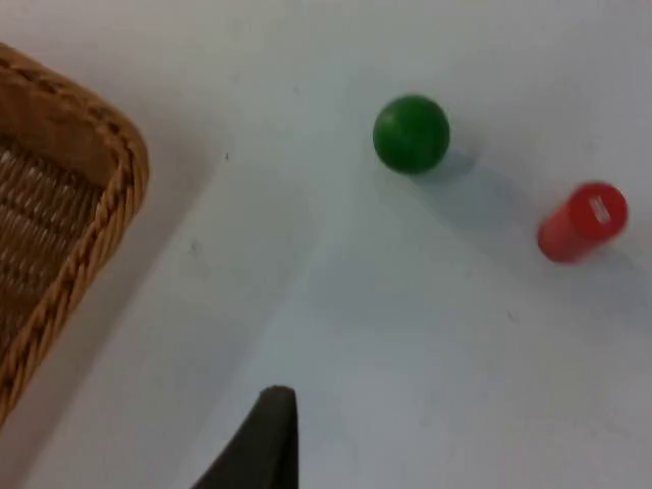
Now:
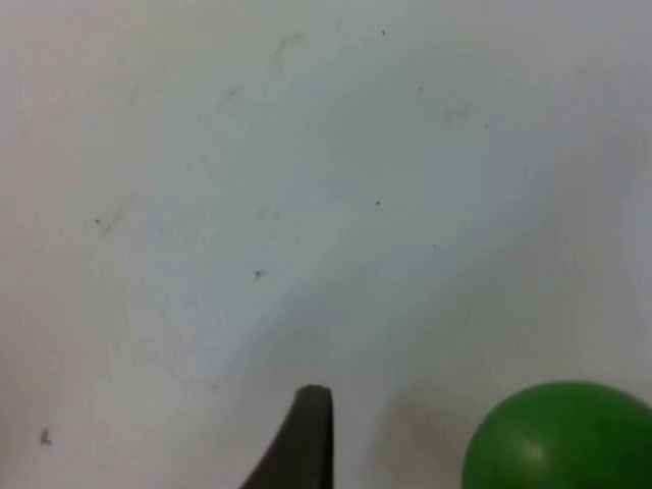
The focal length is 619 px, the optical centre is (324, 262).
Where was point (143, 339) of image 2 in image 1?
[264, 127]
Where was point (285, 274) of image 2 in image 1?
[315, 98]
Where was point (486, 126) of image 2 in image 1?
[392, 31]
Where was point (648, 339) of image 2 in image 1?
[461, 106]
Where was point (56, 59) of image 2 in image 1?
[215, 26]
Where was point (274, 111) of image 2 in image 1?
[304, 35]
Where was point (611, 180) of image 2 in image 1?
[446, 46]
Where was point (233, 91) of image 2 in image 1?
[287, 29]
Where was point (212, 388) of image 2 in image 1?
[292, 142]
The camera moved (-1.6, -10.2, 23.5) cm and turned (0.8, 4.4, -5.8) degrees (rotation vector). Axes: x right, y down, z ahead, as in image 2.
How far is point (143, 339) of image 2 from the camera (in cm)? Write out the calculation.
In image 1: (264, 127)
Lens distortion: small
Corrected for the turn = (264, 127) rotated by (-0.8, -4.4, 5.8) degrees = (230, 127)
Parallax in y = 127 - 339 = -212 px
Pixels from centre = 127 - 262 = -135 px
Depth = (focal length · move down - pixels from centre · move ahead) / parallax = (619 · (-10.2) - (-135) · 23.5) / (-212) = (-6313.8 - (-3172.5)) / (-212) = -3141.3 / (-212) = 14.8 cm
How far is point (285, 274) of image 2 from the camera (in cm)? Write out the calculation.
In image 1: (315, 98)
Lens distortion: small
Corrected for the turn = (315, 98) rotated by (-0.8, -4.4, 5.8) degrees = (284, 104)
Parallax in y = 104 - 274 = -170 px
Pixels from centre = 104 - 262 = -158 px
Depth = (focal length · move down - pixels from centre · move ahead) / parallax = (619 · (-10.2) - (-158) · 23.5) / (-170) = (-6313.8 - (-3713)) / (-170) = -2600.8 / (-170) = 15.3 cm
